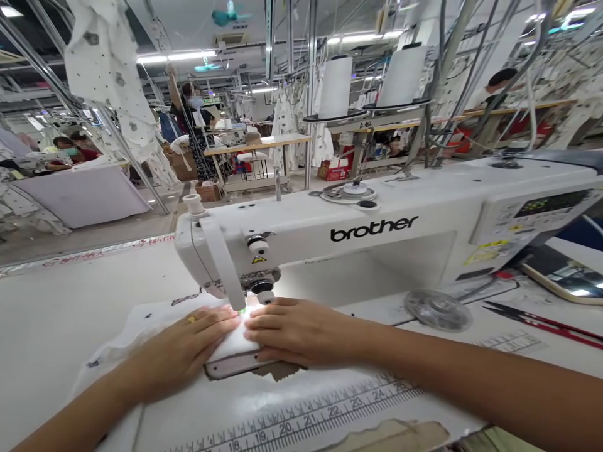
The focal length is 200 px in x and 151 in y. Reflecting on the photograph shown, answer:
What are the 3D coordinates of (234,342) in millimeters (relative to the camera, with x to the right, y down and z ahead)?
(-85, 197, 237)

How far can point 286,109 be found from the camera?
230.4 centimetres

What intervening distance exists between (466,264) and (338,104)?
15.98 inches

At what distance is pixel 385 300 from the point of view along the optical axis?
32.9 centimetres

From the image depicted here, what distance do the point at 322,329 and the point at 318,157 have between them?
2667 millimetres

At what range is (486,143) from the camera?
3838 millimetres

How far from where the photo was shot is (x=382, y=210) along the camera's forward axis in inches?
7.95

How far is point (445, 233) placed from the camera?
10.54 inches

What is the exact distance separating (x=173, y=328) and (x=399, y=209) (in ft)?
1.047

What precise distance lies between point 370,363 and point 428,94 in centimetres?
60.8

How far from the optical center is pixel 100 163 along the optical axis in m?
1.712

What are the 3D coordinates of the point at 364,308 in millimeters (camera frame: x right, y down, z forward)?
(87, 159, 315)

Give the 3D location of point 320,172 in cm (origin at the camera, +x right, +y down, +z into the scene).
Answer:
(25.1, -102.6, 295.6)

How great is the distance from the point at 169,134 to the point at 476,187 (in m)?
7.275

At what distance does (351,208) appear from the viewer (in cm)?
19.7

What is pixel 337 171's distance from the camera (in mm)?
2864

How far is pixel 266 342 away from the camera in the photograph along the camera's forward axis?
8.97 inches

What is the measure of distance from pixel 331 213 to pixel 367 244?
6.1cm
